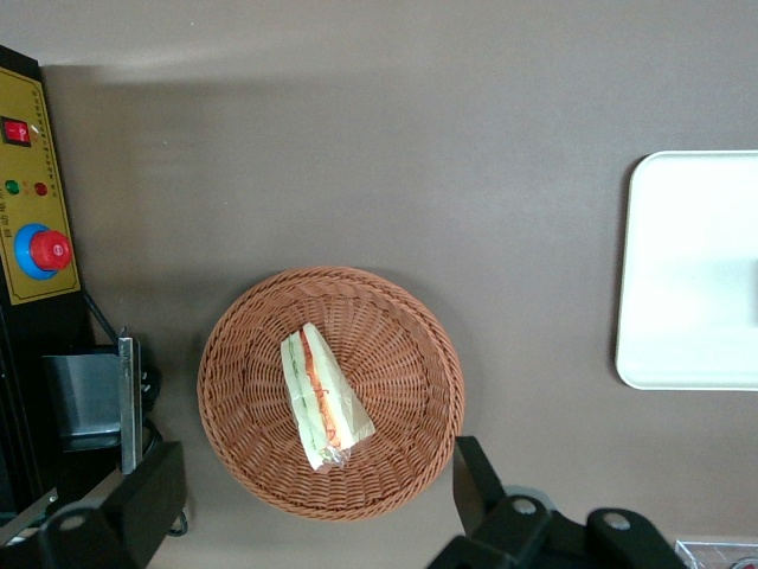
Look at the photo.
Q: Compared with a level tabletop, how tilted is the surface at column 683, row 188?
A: 1°
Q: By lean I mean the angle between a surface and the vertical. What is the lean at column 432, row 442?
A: 29°
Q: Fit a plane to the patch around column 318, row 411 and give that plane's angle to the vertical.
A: 48°
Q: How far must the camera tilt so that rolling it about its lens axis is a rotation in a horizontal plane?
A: 10°
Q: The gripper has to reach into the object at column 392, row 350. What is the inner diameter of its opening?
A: 27.4 centimetres
